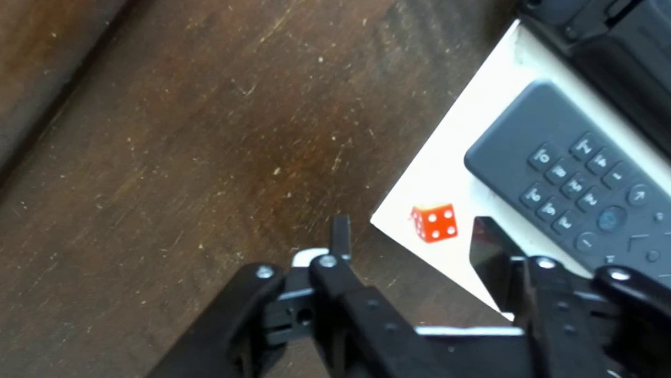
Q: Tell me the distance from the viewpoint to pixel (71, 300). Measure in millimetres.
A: It's roughly 185 millimetres from the lens.
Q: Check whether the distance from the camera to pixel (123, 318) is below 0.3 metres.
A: yep
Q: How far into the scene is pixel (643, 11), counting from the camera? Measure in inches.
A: Roughly 5.9 inches.
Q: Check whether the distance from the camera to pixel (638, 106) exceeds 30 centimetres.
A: nope
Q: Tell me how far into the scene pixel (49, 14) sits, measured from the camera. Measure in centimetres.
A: 15.4 centimetres.
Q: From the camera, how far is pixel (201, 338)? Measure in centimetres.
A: Around 9.1 centimetres.
